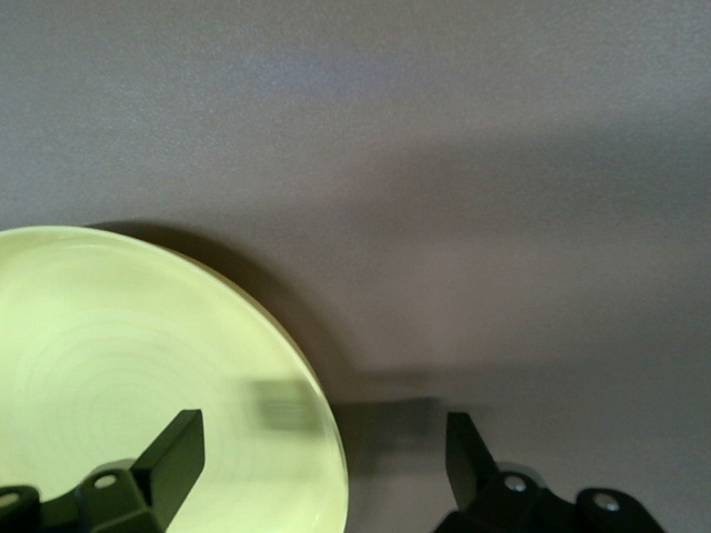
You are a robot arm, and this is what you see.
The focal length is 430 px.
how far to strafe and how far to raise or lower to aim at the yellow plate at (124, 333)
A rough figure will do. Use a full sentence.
In the wrist camera view, aligning the jaws with the yellow plate takes a move of 8 cm to the left and 3 cm up.
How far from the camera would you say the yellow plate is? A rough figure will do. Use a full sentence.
From the viewpoint of this photo, the yellow plate is 16 cm away.
